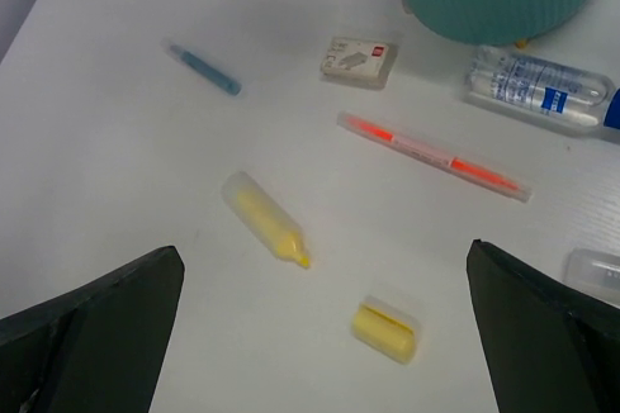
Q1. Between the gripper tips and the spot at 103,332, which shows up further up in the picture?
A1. the gripper tips

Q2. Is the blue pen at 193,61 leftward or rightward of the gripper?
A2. left

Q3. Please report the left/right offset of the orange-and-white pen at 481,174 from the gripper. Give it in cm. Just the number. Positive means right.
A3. +10

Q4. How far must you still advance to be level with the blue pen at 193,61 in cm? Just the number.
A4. 32

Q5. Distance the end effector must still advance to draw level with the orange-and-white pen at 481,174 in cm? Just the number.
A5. 14

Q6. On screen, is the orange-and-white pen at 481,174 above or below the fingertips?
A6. above

